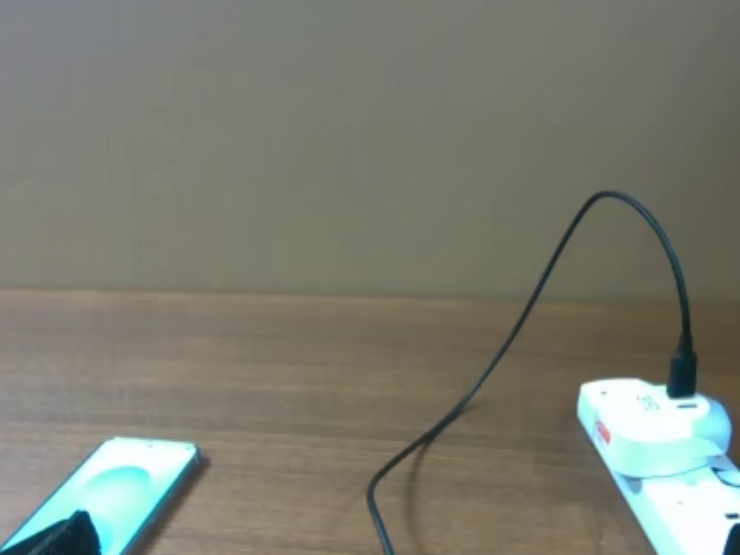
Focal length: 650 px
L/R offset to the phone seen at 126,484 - 7 in to the left
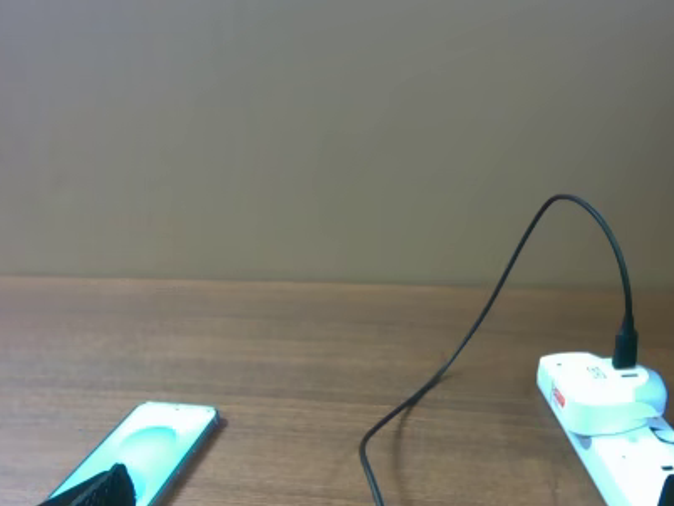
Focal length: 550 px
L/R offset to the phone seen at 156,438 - 7 in to the left
